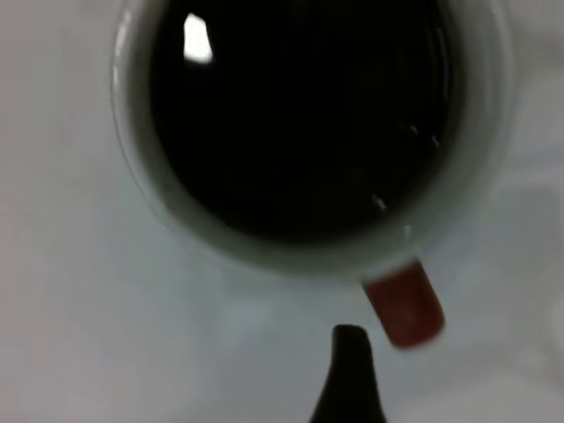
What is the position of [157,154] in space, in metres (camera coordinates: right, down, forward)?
(-0.046, -0.023, 0.205)

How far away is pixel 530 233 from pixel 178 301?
0.499 ft

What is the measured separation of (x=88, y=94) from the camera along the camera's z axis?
0.670ft

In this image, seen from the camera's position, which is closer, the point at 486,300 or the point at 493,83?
the point at 493,83

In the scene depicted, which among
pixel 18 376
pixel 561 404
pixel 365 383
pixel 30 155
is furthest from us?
pixel 561 404

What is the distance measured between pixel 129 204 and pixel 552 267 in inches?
7.11

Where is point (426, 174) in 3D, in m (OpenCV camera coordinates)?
(0.059, -0.016, 0.212)

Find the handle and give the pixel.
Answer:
(404, 305)

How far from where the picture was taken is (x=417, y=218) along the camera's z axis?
0.710 ft

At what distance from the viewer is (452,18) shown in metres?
0.197

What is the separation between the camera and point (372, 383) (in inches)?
3.86

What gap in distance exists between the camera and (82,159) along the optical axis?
210 mm

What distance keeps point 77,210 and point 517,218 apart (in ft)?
0.593

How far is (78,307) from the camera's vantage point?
0.736 feet

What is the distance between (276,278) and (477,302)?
89 millimetres

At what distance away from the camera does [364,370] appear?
0.333ft

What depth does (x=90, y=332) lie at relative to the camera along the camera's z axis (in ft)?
0.747

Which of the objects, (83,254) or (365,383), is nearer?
(365,383)
